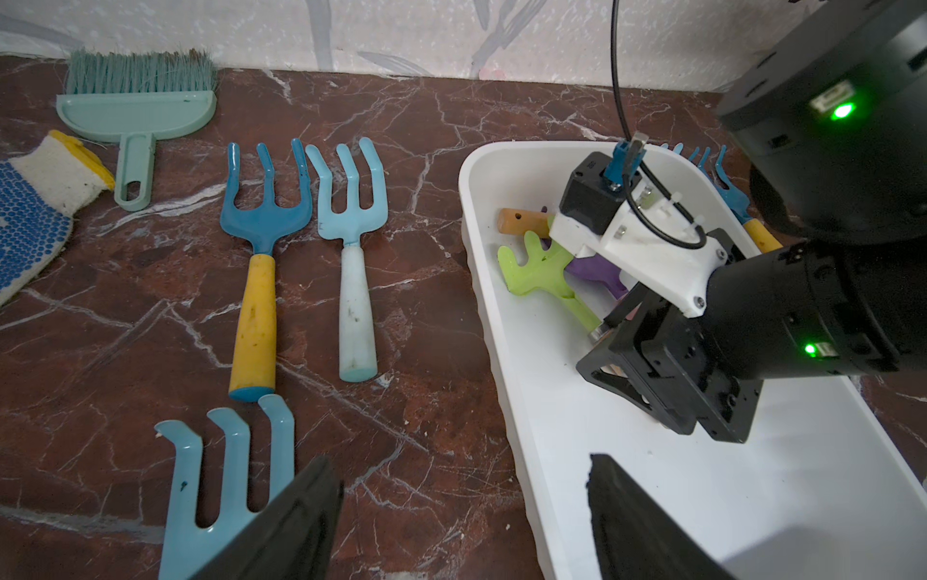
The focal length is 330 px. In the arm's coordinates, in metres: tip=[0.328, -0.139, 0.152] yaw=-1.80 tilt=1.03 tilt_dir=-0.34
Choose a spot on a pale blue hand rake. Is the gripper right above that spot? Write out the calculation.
Pale blue hand rake: pixel (345, 224)
Going straight down, the gripper lands at: (422, 487)
Gap right in the picture ≈ -0.080 m
Gap up in the picture ≈ 0.188 m
Picture right, in the arm's axes = (cos(yaw), sin(yaw)) = (cos(-1.80), sin(-1.80)) = (-0.227, -0.974)
Picture up, in the arm's axes = (-sin(yaw), cos(yaw)) = (0.974, -0.227)
Move = gap right * picture right + gap up * picture up = -0.080 * (-0.227, -0.974) + 0.188 * (0.974, -0.227) = (0.201, 0.035) m
New position = tip + move = (0.328, -0.139) + (0.201, 0.035) = (0.529, -0.104) m
Distance to move = sqrt(0.201^2 + 0.035^2) = 0.204 m
Lined up (within 0.02 m)? 0.204 >= 0.02, so no
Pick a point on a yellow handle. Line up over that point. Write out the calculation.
Yellow handle: pixel (256, 339)
Going straight down, the gripper lands at: (422, 487)
Gap right in the picture ≈ -0.117 m
Gap up in the picture ≈ 0.078 m
Picture right, in the arm's axes = (cos(yaw), sin(yaw)) = (cos(-1.80), sin(-1.80)) = (-0.227, -0.974)
Picture up, in the arm's axes = (-sin(yaw), cos(yaw)) = (0.974, -0.227)
Move = gap right * picture right + gap up * picture up = -0.117 * (-0.227, -0.974) + 0.078 * (0.974, -0.227) = (0.103, 0.096) m
New position = tip + move = (0.328, -0.139) + (0.103, 0.096) = (0.431, -0.043) m
Distance to move = sqrt(0.103^2 + 0.096^2) = 0.141 m
Already lined up (within 0.02 m)? 0.141 >= 0.02, so no
